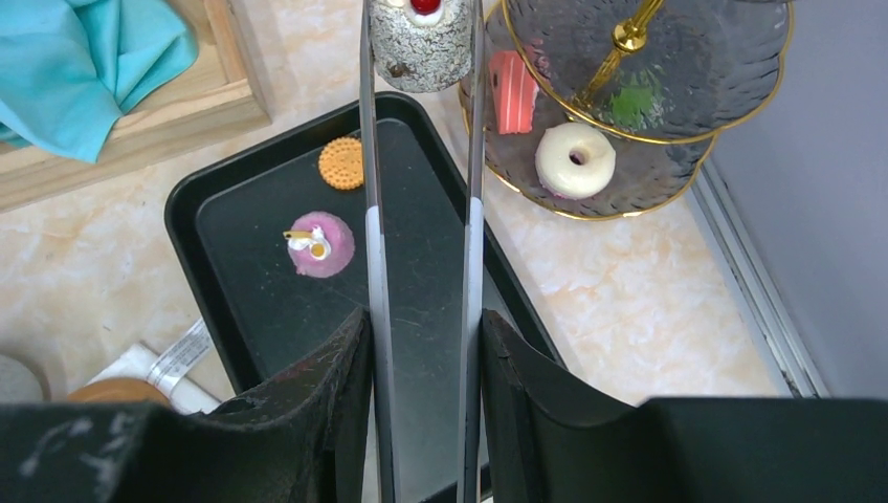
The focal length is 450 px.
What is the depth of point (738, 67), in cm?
30.3
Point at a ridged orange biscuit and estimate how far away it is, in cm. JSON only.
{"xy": [340, 162], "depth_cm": 40.2}
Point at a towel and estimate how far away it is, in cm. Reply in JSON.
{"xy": [90, 51], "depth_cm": 38.9}
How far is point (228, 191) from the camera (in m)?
0.404
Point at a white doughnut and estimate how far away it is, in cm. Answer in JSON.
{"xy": [575, 178], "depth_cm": 38.6}
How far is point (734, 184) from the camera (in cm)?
45.7
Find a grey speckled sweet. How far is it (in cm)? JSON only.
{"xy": [420, 52], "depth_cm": 13.9}
